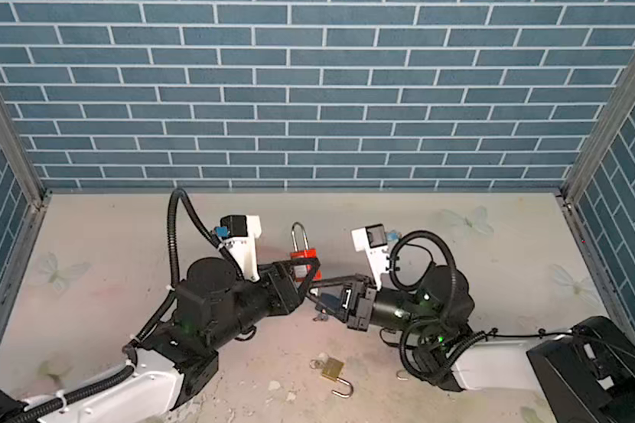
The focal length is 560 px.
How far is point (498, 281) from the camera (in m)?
1.100
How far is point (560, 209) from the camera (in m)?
1.226
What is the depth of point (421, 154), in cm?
120.0
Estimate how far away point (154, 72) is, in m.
1.041
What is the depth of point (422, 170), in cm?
124.1
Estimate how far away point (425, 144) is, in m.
1.177
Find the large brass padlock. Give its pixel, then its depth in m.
(332, 366), 0.968 m
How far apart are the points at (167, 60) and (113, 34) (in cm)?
10.1
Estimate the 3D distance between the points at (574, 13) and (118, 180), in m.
0.948
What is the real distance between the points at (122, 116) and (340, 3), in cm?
48.0
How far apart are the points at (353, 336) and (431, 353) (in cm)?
25.7
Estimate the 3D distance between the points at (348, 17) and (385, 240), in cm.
41.8
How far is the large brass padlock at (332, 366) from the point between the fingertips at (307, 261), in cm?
24.3
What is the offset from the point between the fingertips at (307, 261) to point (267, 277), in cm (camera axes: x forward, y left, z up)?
-9.4, 5.5, -1.8
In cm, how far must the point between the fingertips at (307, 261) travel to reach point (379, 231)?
11.2
